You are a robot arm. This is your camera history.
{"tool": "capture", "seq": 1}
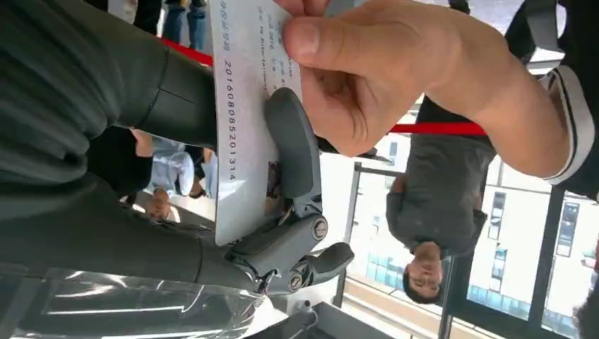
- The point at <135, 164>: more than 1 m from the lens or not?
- yes
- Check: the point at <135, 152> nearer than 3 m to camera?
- yes
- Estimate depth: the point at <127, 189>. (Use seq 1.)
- 1.75 m
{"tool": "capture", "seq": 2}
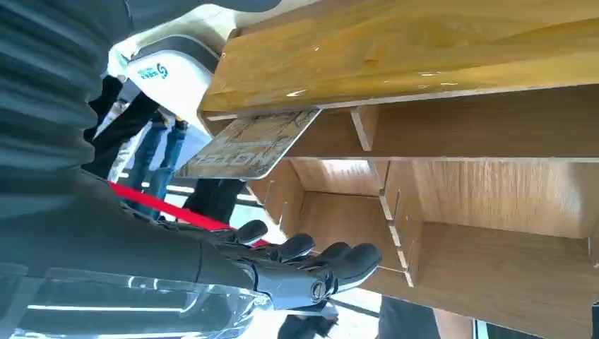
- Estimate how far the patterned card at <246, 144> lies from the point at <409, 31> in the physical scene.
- 0.08 m
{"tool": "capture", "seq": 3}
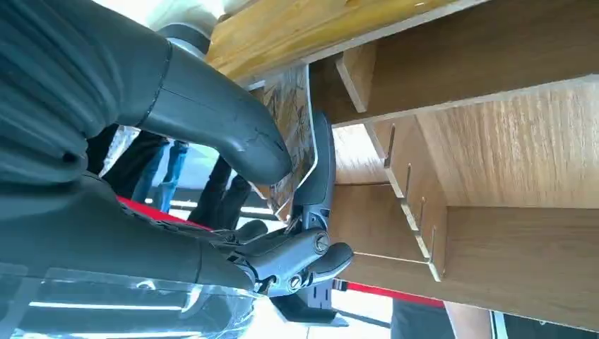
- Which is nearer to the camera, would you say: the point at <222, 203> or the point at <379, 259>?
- the point at <379, 259>
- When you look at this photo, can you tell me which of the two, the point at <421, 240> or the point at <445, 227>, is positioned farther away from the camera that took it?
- the point at <445, 227>
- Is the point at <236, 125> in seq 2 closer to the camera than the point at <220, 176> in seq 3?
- yes
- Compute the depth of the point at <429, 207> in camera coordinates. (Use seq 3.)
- 0.18 m
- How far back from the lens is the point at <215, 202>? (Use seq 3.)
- 1.95 m
